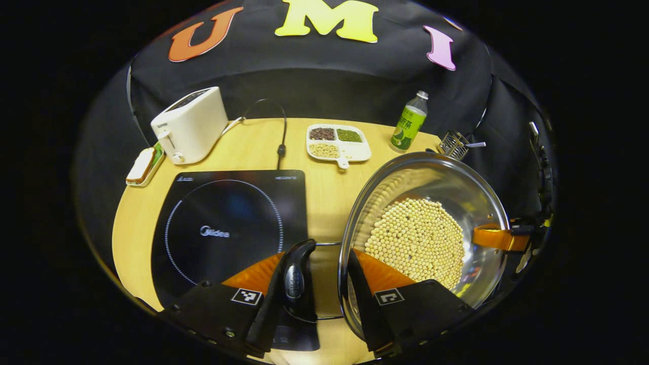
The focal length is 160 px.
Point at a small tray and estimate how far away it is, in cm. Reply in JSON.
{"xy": [355, 151], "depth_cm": 36.7}
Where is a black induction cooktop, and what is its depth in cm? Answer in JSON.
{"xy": [233, 212], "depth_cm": 20.2}
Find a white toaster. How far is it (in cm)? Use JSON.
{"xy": [201, 120], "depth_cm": 26.7}
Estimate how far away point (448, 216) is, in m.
0.189
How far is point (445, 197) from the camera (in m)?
0.191
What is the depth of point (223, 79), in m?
0.359
